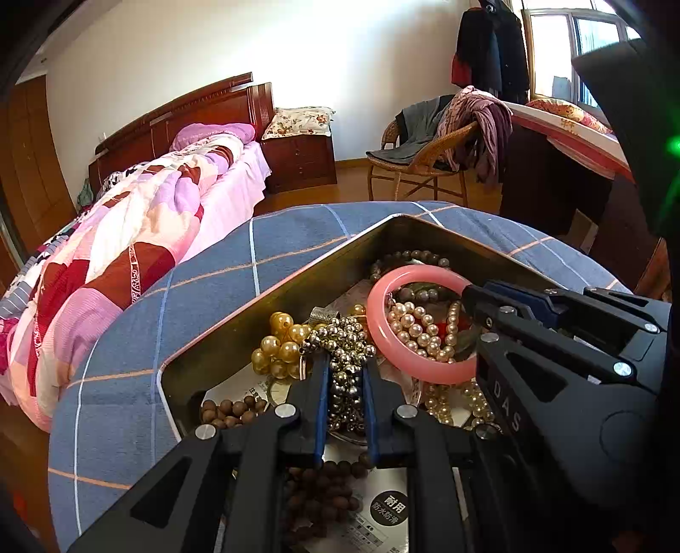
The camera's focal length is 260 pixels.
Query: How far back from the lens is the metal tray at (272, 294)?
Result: 139 mm
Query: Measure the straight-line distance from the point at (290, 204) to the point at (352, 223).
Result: 1643 mm
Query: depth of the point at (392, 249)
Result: 197 mm
